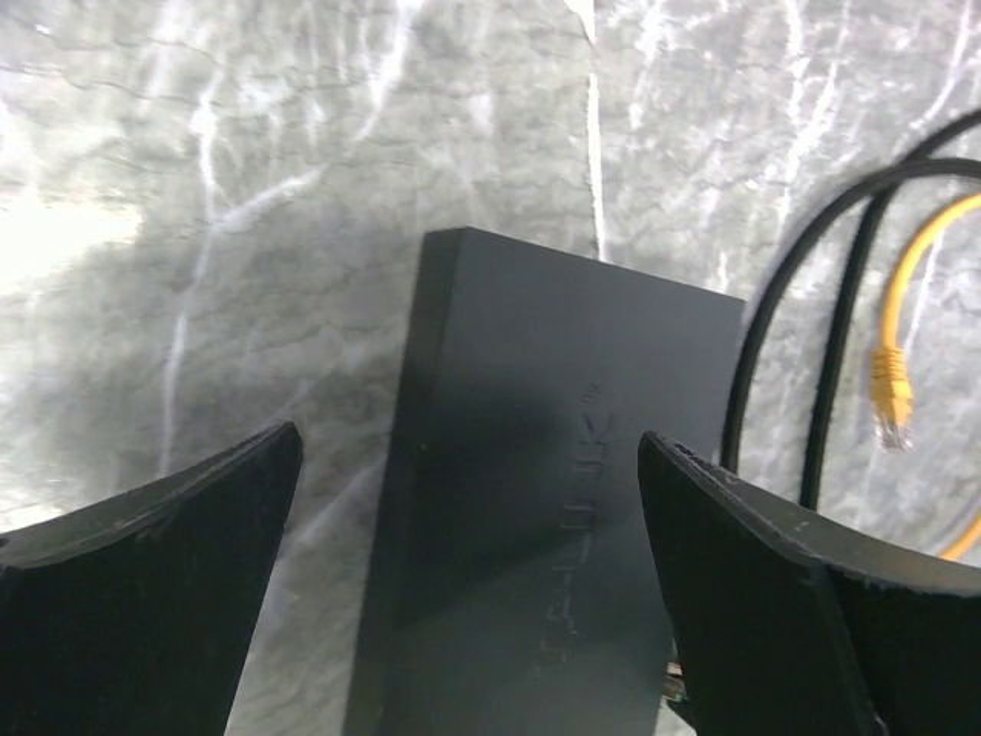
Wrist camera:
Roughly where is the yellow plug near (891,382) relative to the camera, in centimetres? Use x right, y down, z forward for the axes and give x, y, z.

(17.4, 0.5, 25.7)

